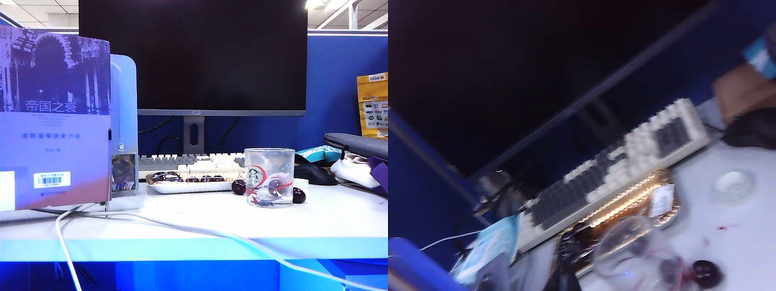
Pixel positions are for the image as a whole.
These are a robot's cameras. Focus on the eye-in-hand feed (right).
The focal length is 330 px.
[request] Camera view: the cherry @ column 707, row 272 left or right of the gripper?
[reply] right
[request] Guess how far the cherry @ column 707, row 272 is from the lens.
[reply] 335 millimetres
